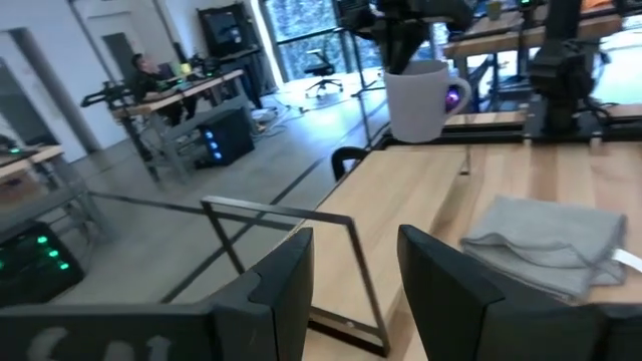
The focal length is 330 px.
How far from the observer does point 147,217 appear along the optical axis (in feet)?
9.503

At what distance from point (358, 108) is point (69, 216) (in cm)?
320.2

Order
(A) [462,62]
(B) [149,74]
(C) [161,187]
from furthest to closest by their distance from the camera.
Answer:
(C) [161,187], (B) [149,74], (A) [462,62]

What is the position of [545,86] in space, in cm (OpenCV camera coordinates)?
(40.5, -17.8, 58.9)

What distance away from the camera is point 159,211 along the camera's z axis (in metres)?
2.935

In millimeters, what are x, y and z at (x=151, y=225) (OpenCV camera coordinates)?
(-1458, 350, 2731)

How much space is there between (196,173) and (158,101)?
0.861 m

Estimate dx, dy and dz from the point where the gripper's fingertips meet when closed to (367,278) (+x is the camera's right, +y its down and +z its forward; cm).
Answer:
(2.9, 6.7, 18.6)

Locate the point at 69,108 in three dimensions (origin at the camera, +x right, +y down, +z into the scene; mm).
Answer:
(-3743, -1102, 4720)

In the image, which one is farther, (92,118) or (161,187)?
(92,118)

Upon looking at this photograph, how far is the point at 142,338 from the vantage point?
0.119ft

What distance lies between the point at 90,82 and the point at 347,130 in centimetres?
413.6

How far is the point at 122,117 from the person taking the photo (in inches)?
129.62

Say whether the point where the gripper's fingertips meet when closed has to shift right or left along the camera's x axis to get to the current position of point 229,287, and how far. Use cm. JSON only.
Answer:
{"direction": "left", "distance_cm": 2.9}

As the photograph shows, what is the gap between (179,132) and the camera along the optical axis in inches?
129.58

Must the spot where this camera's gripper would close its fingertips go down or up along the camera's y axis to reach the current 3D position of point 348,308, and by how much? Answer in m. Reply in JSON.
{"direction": "down", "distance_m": 0.119}

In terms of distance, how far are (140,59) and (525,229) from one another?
141.66 inches

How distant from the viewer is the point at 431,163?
1.964 ft

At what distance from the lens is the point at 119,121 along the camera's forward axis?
3.403 m

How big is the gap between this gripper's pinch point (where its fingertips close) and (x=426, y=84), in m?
0.361

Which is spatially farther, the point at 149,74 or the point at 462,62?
the point at 149,74

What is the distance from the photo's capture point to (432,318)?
80 millimetres

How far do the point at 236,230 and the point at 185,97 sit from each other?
1.639 meters

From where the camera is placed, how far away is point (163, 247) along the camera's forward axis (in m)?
2.368

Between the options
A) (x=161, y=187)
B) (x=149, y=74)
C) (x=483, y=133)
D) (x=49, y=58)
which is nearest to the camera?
(x=483, y=133)

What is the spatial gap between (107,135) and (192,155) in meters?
2.347

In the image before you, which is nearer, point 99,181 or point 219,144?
point 219,144
